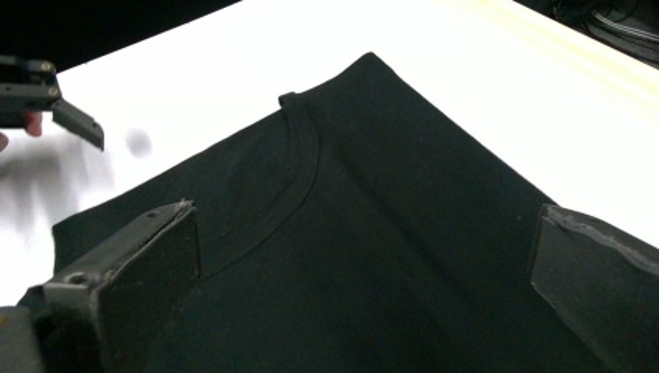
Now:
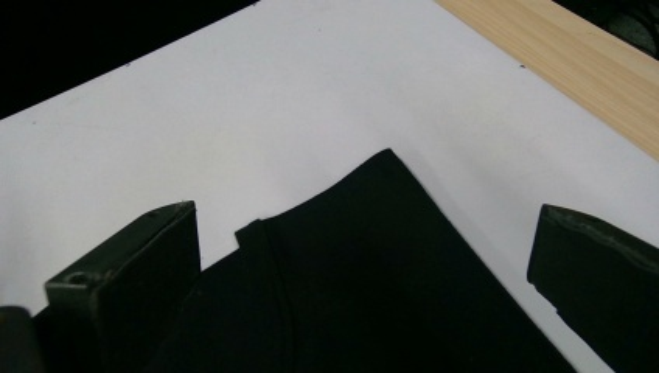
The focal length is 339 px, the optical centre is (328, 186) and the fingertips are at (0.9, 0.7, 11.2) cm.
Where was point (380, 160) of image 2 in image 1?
[366, 59]
